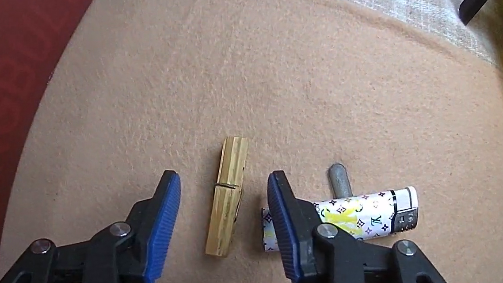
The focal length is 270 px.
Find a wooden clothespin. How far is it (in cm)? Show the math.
Pixel: (227, 201)
Edge pixels: (213, 194), (241, 198)
Span in pixels = sqrt((241 - 213)**2 + (198 - 194)**2) = 28 px
Physical span ~ 1.3 cm
Depth = focal length * physical span / span in pixels = 270 * 1.3 / 28 = 12.5 cm
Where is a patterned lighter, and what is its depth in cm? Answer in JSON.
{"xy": [358, 218], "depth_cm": 11.1}
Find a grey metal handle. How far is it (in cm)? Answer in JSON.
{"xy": [339, 181], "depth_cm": 13.0}
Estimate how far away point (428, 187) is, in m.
0.122
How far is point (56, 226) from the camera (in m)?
0.141
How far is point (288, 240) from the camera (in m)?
0.077
